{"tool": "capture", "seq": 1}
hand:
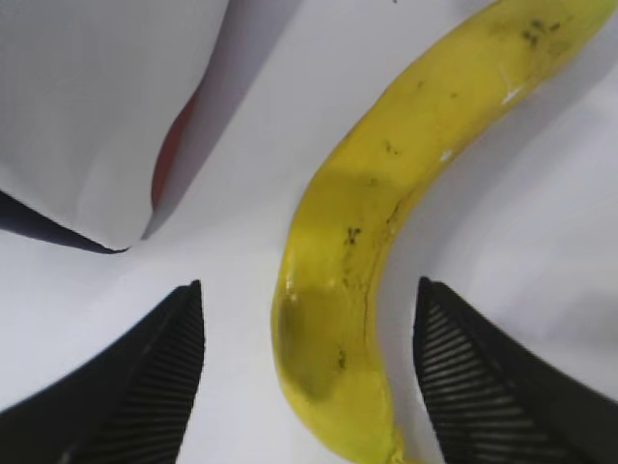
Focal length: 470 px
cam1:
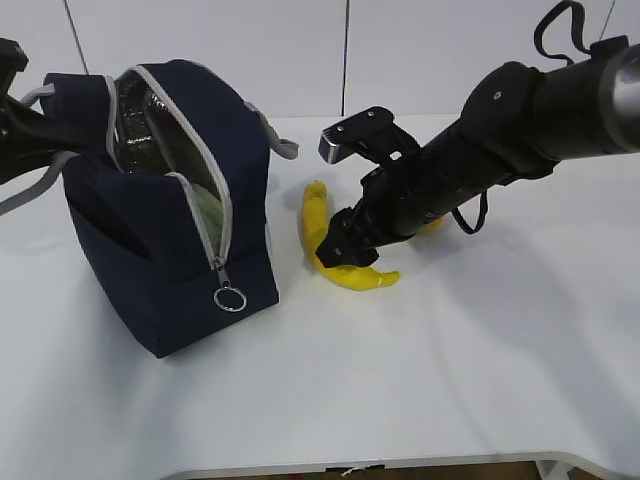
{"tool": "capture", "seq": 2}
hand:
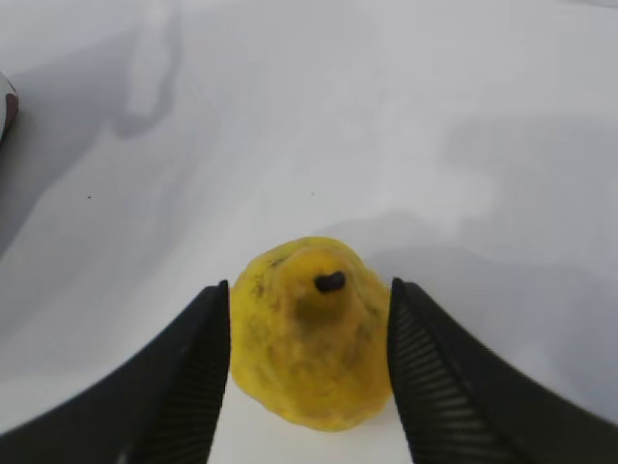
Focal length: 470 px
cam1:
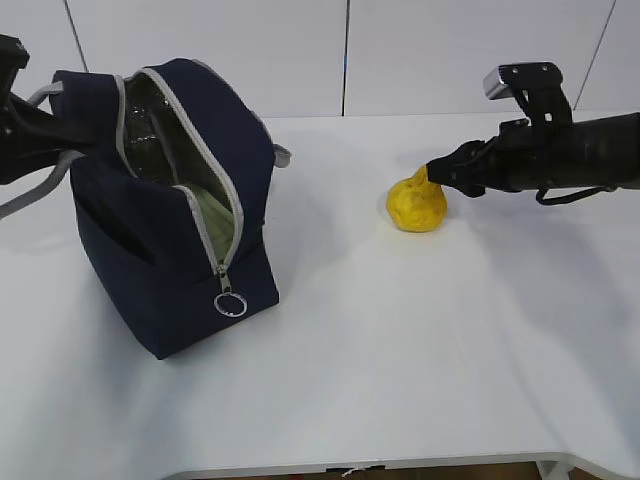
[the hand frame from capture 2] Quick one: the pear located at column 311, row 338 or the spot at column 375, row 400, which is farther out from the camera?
spot at column 375, row 400
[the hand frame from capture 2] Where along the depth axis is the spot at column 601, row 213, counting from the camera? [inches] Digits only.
9.4
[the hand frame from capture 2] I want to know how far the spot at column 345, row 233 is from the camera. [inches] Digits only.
10.1
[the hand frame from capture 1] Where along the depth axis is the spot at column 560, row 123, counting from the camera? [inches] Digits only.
7.3
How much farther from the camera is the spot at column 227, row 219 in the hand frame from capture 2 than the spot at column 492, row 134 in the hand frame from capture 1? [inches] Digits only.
3.4
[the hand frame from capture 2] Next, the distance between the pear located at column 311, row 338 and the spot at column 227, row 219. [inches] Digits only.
5.5
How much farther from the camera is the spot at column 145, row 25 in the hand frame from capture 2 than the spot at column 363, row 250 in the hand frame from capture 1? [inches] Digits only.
11.0
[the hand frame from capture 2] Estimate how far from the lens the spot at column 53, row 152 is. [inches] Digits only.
13.1
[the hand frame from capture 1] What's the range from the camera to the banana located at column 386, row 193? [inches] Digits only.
5.7
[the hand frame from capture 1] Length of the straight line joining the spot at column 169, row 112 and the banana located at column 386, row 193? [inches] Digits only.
3.0
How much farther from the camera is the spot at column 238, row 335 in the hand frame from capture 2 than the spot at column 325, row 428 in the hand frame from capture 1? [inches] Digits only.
1.3
